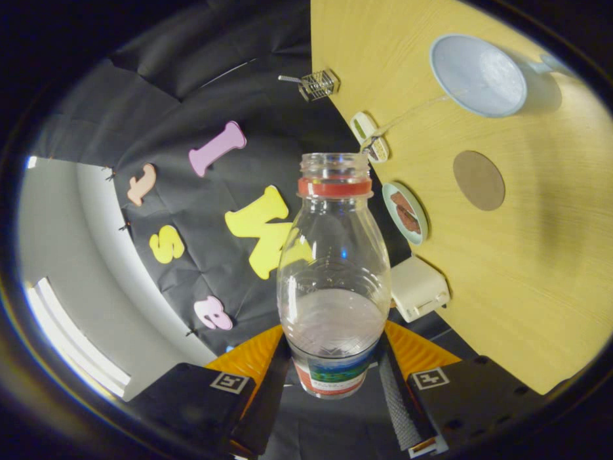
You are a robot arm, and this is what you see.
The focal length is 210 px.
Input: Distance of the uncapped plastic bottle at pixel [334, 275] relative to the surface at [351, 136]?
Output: roughly 33.2 in
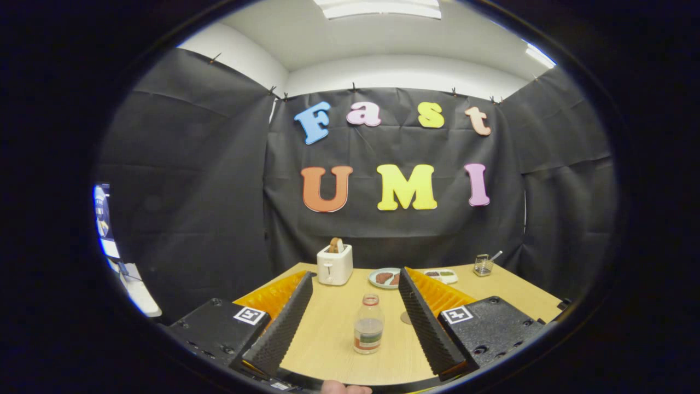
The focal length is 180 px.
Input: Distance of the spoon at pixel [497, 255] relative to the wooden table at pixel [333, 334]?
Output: roughly 31.3 in
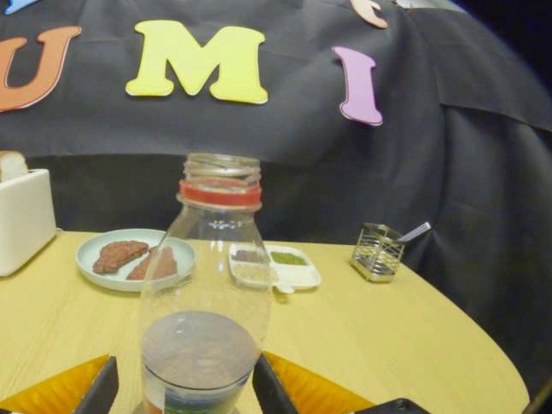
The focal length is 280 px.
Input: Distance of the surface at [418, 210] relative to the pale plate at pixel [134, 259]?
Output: roughly 42.1 in
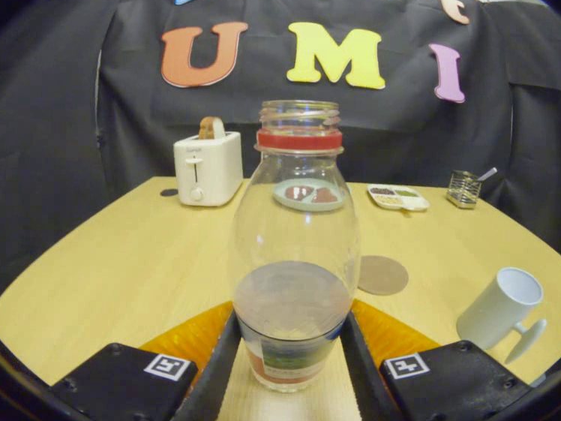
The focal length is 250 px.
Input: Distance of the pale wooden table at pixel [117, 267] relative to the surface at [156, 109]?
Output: roughly 27.0 in
